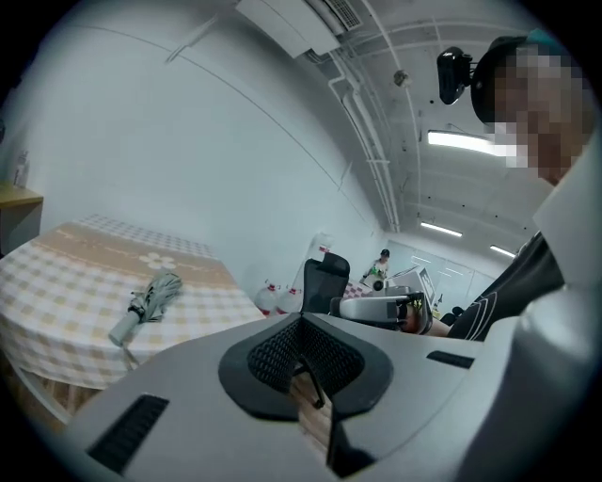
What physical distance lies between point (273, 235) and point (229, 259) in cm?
53.7

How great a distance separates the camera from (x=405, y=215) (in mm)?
4311

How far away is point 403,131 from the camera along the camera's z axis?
1.968 meters

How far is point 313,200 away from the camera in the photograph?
6.205 feet

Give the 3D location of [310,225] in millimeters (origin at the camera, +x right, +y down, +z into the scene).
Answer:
(127, -216, 1987)

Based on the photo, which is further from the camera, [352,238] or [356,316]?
[352,238]

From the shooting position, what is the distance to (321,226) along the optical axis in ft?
7.030

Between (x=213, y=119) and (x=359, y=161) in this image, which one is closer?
(x=213, y=119)

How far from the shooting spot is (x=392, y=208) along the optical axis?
309.0 centimetres

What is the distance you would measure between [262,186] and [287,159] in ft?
1.428

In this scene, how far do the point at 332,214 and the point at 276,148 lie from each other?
52.14 inches

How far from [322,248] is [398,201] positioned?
3201mm

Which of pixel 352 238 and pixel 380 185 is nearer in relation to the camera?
pixel 380 185

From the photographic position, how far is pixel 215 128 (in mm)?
885

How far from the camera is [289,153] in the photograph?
1.440 meters

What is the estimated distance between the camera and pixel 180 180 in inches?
32.87

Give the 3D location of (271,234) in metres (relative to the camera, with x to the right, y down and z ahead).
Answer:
(-0.343, -0.066, 1.574)
